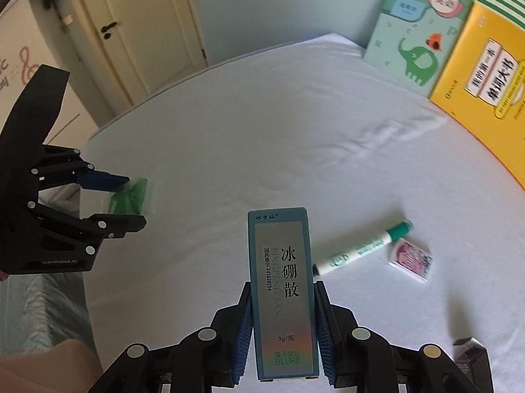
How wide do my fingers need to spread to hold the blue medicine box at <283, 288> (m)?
0.029 m
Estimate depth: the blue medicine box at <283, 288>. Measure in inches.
4.3 in
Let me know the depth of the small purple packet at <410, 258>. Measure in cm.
21.5 cm
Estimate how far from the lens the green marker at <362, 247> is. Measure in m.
0.223 m
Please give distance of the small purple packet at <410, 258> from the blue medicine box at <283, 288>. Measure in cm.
16.6 cm
